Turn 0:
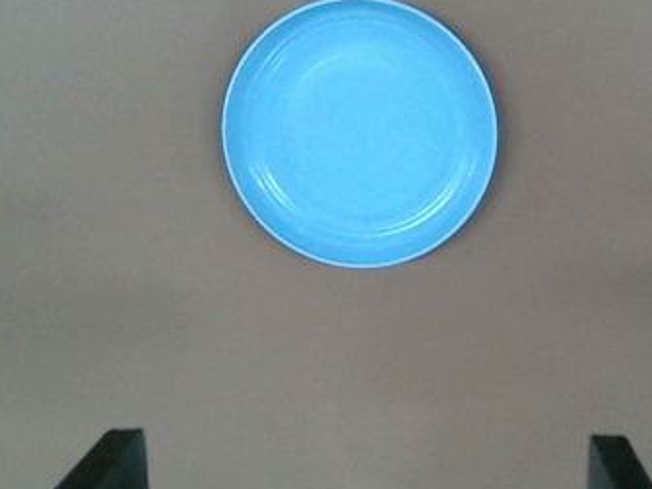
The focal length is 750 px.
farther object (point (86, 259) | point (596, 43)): Point (86, 259)
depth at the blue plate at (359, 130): 558 mm
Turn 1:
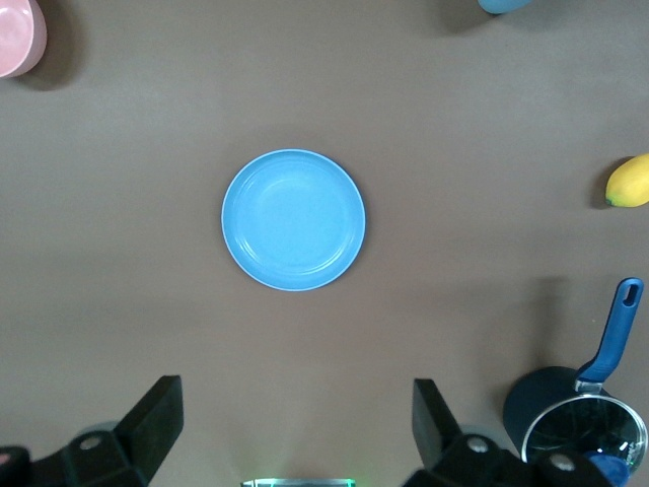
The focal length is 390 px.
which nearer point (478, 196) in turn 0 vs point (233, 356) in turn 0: Point (478, 196) in turn 0
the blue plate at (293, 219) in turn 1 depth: 562 mm
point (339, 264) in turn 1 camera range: 567 mm
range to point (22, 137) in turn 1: 549 mm
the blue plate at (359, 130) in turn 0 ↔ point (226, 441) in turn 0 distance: 294 mm
